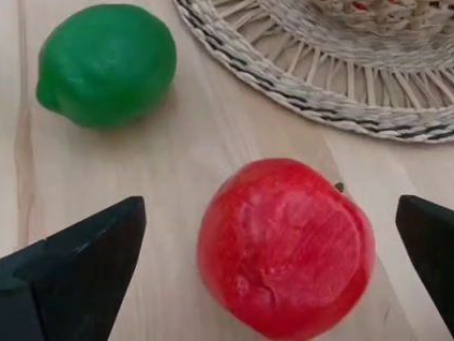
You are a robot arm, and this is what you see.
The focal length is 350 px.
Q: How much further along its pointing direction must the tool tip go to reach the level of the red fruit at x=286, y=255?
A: 10 millimetres along the approach axis.
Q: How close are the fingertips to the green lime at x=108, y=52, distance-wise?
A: My estimate: 132 millimetres.
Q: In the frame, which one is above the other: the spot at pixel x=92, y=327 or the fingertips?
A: In the frame, the fingertips are above the spot at pixel x=92, y=327.
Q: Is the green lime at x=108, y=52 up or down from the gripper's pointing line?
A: Shift up.
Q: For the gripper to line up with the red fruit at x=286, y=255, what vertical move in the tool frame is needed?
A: That's 26 millimetres down, gripper frame.
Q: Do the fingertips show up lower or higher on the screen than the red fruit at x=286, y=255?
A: In the frame, the fingertips appear higher than the red fruit at x=286, y=255.
